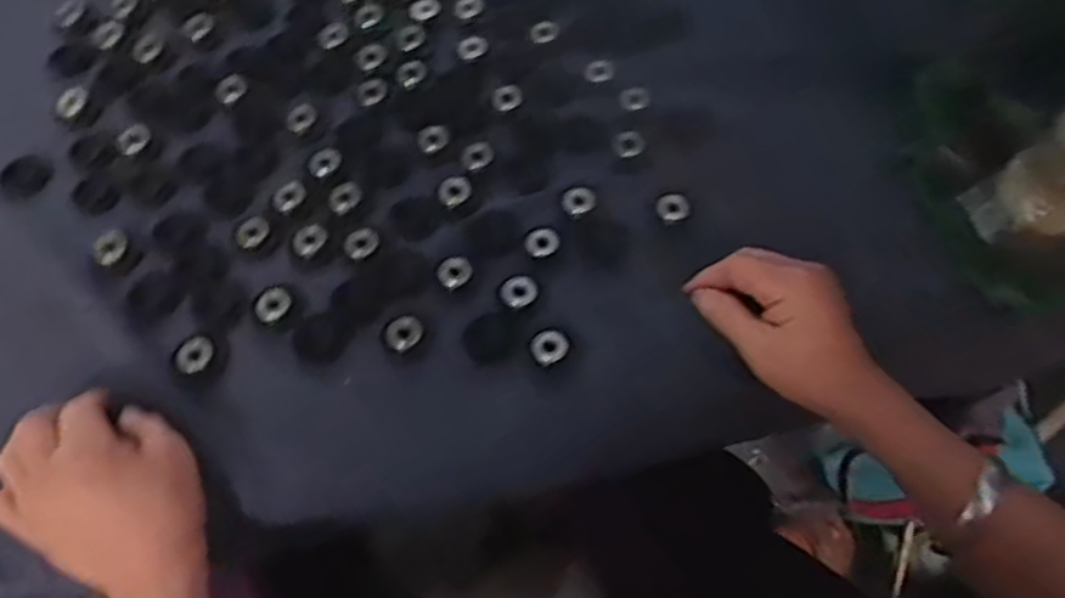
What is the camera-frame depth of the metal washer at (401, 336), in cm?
54.1
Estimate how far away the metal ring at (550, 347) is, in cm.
53.7
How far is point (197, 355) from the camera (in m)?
0.533
